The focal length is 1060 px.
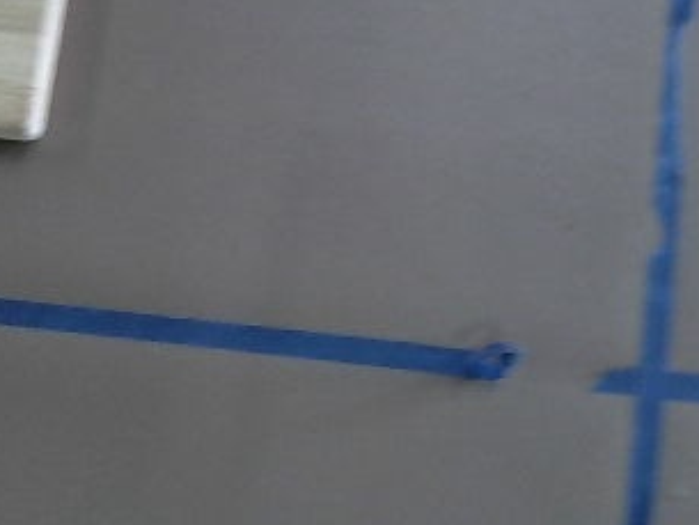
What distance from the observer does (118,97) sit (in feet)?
1.288

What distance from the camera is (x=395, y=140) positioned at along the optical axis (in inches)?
15.86

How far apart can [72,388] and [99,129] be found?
0.320ft

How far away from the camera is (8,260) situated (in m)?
0.383

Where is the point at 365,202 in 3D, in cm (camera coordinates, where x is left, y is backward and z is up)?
(-0.6, -39.9, 2.2)

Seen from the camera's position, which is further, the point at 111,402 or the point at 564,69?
the point at 564,69

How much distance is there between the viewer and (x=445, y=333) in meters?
0.398

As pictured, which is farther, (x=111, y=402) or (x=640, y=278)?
(x=640, y=278)

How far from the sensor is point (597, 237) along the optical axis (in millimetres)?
408

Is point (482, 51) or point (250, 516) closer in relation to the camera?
point (250, 516)

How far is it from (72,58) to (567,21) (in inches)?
7.43

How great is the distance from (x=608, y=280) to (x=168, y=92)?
178mm

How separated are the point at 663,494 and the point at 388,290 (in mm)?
122

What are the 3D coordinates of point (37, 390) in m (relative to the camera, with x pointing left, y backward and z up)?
(0.114, -0.380, -0.047)

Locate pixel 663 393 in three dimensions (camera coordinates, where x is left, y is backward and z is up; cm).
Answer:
(-11.3, -40.5, -4.7)

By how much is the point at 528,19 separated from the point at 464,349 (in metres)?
0.128

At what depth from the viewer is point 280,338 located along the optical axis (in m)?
0.391

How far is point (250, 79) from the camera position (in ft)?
1.308

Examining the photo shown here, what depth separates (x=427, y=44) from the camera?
1.337 feet

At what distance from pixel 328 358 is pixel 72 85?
0.141 metres

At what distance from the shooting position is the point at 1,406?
378 mm
